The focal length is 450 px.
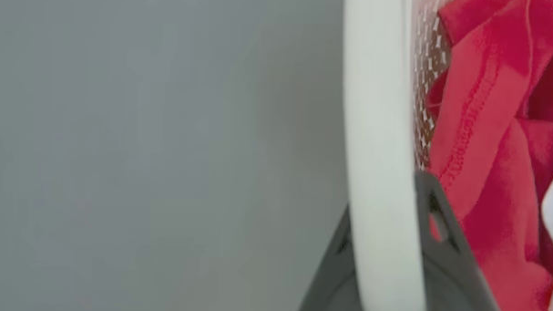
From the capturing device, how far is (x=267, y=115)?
7.76 inches

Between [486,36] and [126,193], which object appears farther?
[126,193]

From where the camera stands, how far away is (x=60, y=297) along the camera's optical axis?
19.8cm

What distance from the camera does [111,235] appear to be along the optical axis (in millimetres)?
199

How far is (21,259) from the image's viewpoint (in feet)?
0.664

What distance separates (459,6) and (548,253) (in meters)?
0.084

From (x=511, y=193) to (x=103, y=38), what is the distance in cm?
18.1

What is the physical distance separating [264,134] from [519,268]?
118mm

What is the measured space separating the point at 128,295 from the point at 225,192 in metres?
0.056

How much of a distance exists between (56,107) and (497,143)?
181mm

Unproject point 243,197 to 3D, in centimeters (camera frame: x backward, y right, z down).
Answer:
(-19.4, -1.3, 1.7)

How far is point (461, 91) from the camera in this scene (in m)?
0.117

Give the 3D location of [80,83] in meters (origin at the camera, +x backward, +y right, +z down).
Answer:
(-0.210, -0.082, -0.031)

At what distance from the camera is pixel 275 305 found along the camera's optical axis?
18.6 centimetres

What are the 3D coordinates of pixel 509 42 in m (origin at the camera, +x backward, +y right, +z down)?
(-0.113, 0.064, -0.032)

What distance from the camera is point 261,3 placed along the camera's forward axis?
20.5cm

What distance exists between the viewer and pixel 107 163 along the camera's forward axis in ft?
0.667

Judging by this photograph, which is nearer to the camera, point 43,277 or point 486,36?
point 486,36

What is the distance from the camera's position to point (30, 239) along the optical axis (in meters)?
0.203

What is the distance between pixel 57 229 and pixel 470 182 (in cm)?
16.7
